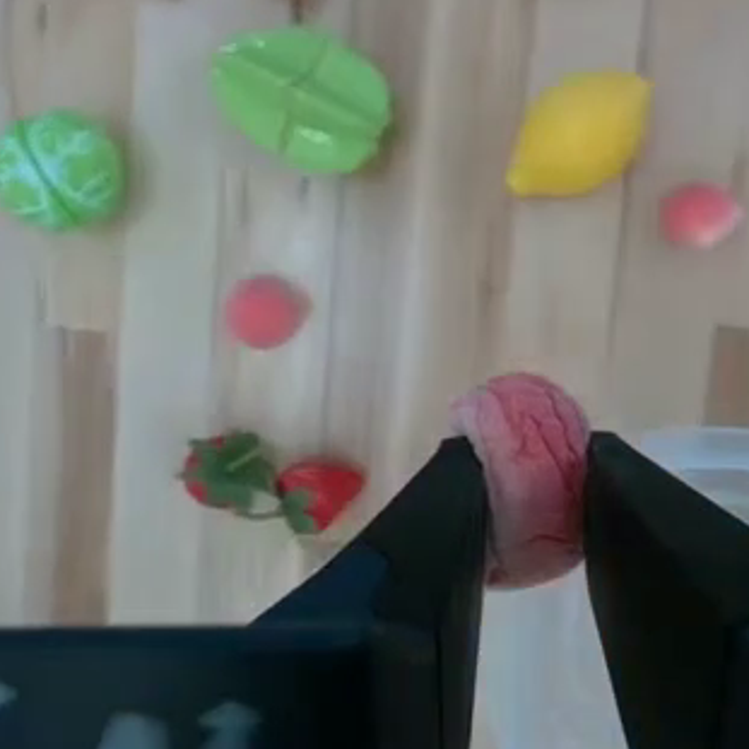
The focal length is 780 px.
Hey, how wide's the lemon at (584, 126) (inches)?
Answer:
1.8 in
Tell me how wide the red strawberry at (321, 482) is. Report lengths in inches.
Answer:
1.2 in
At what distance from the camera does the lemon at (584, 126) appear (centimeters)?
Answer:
28.8 cm
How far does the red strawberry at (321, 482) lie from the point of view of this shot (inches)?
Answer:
12.9 in
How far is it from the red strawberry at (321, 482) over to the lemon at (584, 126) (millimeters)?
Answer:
177 mm
